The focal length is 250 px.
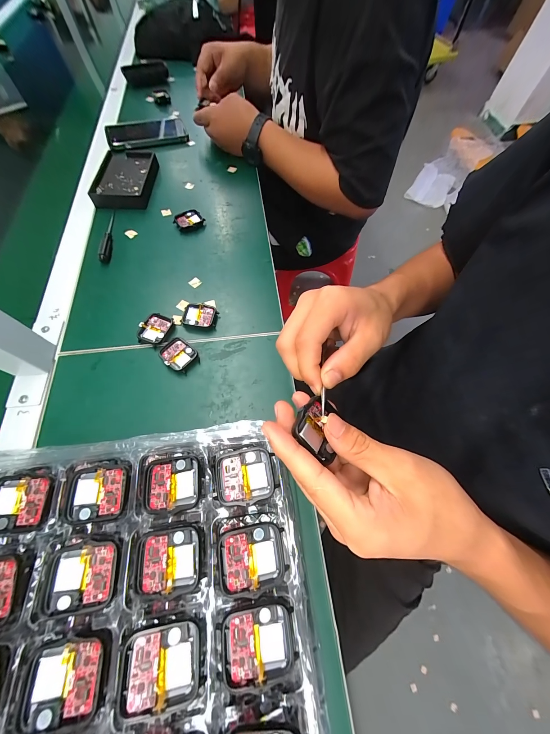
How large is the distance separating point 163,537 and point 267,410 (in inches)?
6.30

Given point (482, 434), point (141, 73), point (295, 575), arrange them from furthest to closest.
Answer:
point (141, 73), point (482, 434), point (295, 575)

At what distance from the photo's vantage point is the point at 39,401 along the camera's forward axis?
11.79 inches

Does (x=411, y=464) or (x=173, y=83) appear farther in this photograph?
(x=173, y=83)

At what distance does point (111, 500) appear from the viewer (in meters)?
0.187

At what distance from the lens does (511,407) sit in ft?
0.719

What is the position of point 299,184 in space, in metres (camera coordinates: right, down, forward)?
(0.050, -0.362, 0.500)

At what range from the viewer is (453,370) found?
270 mm

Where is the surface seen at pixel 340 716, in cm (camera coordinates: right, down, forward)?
(5.3, 28.3, 20.5)

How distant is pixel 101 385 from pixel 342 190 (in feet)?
1.633

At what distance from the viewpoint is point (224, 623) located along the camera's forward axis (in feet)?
0.527

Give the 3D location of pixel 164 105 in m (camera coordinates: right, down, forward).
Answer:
(-0.270, -0.636, 0.613)

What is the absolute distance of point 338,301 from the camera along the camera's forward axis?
0.631 ft

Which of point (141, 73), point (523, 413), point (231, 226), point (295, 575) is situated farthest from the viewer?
point (141, 73)

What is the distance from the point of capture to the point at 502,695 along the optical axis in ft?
2.405

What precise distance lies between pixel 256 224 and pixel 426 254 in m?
0.286

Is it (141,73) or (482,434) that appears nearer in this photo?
(482,434)

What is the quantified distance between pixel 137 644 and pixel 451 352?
348 millimetres

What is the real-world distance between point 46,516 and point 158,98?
0.873m

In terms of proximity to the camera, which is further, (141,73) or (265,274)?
(141,73)

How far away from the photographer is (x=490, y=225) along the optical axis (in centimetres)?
23.5

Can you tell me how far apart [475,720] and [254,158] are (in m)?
1.549

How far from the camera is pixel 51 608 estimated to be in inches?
6.20
